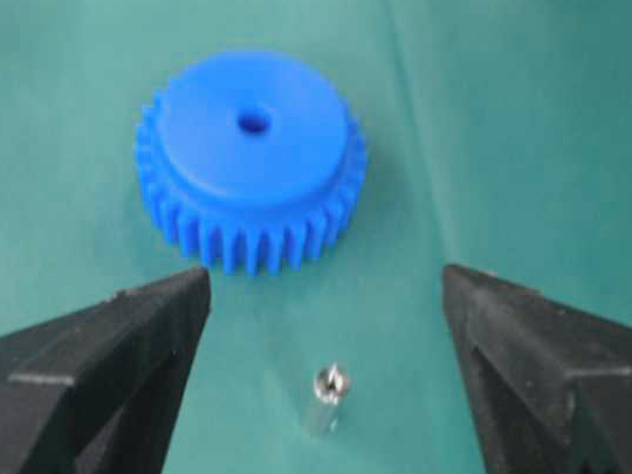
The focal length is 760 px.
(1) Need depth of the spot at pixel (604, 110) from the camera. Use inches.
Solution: 14.3
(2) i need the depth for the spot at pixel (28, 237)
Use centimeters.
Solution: 29.8
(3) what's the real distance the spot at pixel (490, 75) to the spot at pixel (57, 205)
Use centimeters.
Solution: 20.8
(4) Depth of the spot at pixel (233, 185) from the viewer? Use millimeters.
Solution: 273
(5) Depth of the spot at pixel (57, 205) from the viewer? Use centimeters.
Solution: 30.7
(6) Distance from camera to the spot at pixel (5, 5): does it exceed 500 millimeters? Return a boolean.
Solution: False
